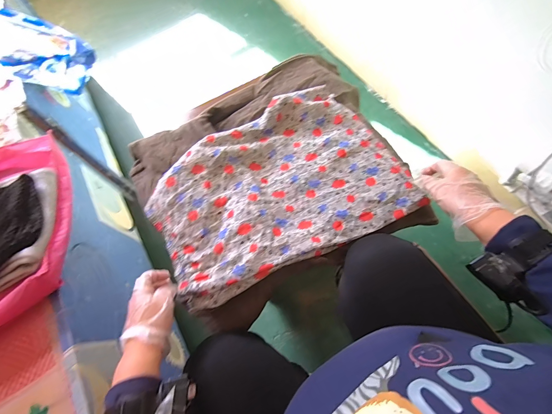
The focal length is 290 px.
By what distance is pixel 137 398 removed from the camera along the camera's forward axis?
335 millimetres

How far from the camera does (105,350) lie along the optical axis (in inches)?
19.71

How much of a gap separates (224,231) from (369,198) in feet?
0.93

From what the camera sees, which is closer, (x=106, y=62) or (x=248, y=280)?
(x=248, y=280)

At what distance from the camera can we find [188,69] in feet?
4.83

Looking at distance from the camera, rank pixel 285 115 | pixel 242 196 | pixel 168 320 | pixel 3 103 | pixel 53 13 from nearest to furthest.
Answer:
pixel 168 320, pixel 242 196, pixel 285 115, pixel 3 103, pixel 53 13

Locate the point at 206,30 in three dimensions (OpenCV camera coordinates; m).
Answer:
(-0.382, -0.970, 1.595)

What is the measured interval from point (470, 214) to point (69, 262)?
699mm

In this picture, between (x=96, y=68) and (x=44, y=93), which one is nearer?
(x=44, y=93)

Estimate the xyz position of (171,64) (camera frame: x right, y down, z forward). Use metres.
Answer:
(-0.540, -0.731, 1.497)

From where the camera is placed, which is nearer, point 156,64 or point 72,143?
point 72,143

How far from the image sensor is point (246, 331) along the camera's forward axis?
1.748ft

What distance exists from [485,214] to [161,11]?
2.04 m

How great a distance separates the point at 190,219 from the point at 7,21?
970 mm

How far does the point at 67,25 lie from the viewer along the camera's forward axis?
1794 mm

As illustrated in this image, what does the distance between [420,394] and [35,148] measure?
790 millimetres

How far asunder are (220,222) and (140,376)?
0.27m

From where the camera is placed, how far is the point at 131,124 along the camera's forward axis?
1302 mm

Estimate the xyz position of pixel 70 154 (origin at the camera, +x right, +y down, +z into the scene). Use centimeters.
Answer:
(-59.4, -15.2, 84.0)

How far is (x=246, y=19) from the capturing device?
1.51 metres

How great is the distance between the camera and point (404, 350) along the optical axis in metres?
0.29

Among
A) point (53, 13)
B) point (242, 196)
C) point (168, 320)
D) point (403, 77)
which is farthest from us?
point (53, 13)

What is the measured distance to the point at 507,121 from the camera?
0.78 meters
